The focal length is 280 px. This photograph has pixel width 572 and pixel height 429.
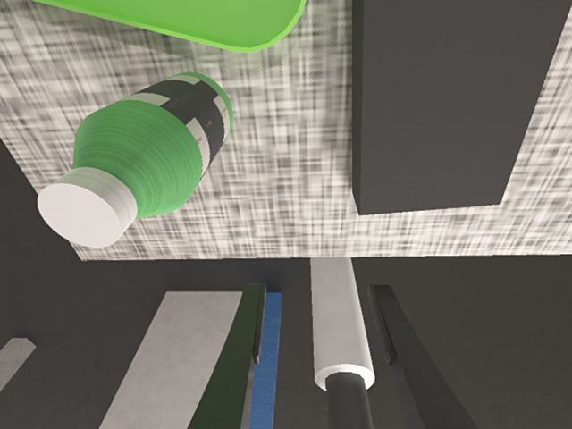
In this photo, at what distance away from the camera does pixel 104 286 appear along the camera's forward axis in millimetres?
1806

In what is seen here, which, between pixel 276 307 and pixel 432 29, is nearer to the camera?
pixel 432 29

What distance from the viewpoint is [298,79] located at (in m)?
0.206

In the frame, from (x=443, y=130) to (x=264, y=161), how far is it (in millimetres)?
137

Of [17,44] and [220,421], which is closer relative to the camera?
[220,421]

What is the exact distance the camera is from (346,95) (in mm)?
211

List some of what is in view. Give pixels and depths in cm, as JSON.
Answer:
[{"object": "box", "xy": [444, 97], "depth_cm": 17.2}, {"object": "bottle", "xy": [138, 158], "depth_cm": 12.0}]

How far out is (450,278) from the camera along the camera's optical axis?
1.616 metres

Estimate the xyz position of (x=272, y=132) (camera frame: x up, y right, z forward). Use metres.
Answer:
(0.067, -0.011, 0.230)

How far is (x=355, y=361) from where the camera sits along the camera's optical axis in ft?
1.334

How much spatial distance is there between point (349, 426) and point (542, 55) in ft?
1.341

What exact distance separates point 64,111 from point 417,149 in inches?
10.85

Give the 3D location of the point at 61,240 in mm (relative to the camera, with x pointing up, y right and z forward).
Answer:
(-150, -1276, 1591)

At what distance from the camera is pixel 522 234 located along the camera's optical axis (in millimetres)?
277

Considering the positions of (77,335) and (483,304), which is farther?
(77,335)

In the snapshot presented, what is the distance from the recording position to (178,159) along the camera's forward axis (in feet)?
0.436

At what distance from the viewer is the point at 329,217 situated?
27.7 centimetres

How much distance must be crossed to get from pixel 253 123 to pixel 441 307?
1952 mm
